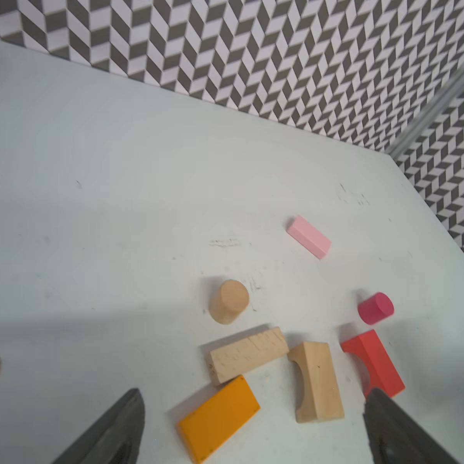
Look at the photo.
**my fingertips and the tan cylinder, less than 10 cm apart?**
No

**gripper-frame offset to the orange block near (209, 426)? Use a full sentence.**
The gripper-frame move from the fingertips to the orange block near (209, 426) is 2.7 cm to the left, 9.6 cm down and 5.2 cm forward.

